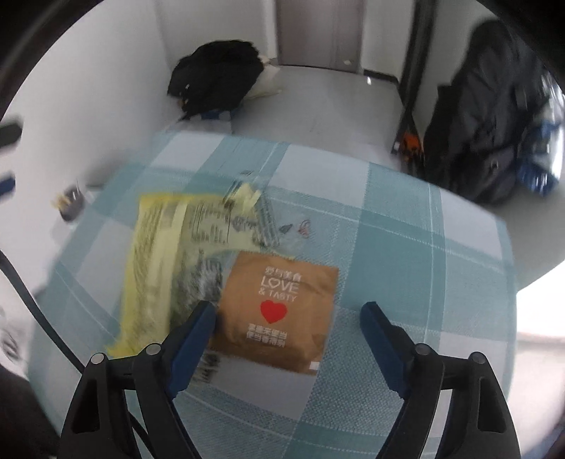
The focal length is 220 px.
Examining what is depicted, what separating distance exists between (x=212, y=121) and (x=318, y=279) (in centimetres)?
94.7

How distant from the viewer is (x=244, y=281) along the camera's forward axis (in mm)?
99

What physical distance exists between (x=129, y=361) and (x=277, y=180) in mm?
140

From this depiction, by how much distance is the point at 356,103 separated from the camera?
3.503 ft

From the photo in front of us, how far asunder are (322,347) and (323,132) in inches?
38.27

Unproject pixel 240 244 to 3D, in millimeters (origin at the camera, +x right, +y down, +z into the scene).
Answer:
(-25, -1, 113)

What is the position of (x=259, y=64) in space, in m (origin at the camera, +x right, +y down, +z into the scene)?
(-0.139, -0.877, 0.778)

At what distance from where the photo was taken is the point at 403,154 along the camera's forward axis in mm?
752

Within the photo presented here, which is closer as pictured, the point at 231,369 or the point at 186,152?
the point at 231,369

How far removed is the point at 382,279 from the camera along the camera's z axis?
0.113 metres

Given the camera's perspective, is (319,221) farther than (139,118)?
No

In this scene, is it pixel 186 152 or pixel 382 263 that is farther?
pixel 186 152

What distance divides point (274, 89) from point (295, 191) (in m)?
1.322

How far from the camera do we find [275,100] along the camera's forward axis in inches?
42.66

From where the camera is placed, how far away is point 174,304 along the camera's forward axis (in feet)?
0.297

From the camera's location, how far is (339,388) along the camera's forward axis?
8.7 centimetres

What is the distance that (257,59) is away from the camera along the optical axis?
2.494 feet
